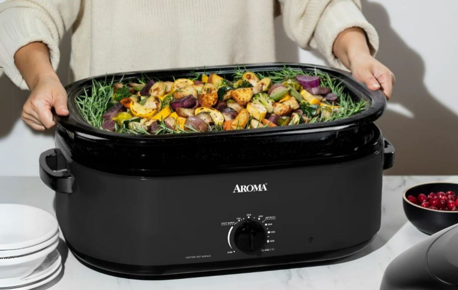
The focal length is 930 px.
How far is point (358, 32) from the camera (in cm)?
190.1
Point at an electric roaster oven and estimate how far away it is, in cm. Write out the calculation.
Pixel: (218, 188)
Opposite edges: (57, 198), (381, 178)
Span in the image = √((381 − 57)² + (198 − 178)²) = 325 px
Physical span ≈ 49.0 cm
Distance from the camera = focal length × physical span ÷ span in the image = 930 × 49.0 ÷ 325 = 140.2 cm
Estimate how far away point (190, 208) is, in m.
1.390
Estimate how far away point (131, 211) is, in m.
1.384
